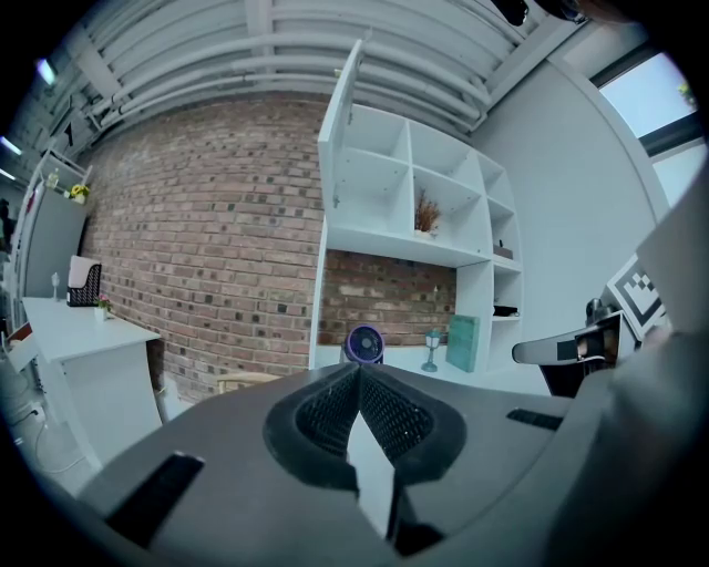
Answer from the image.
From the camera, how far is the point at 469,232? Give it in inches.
29
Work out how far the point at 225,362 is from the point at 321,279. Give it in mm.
679
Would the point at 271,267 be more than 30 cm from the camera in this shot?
yes
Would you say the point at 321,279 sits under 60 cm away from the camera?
yes
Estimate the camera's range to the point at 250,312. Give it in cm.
69
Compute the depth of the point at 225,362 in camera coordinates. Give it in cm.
63
